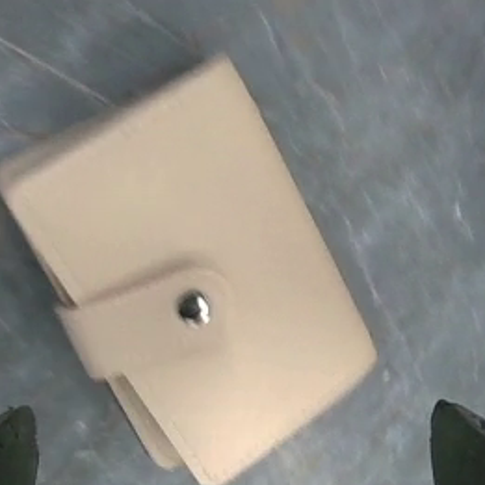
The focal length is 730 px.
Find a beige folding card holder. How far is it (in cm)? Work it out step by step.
Location: (162, 214)
Endpoints: (110, 116), (274, 447)
Apparent span = √((274 − 110)² + (447 − 116)²) = 369 px
Actual span ≈ 10.7 cm
Distance from the camera = focal length × actual span ÷ apparent span = 730 × 10.7 ÷ 369 = 21.2 cm
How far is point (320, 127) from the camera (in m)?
0.236
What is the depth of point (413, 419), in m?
0.263
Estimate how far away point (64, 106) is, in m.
0.209
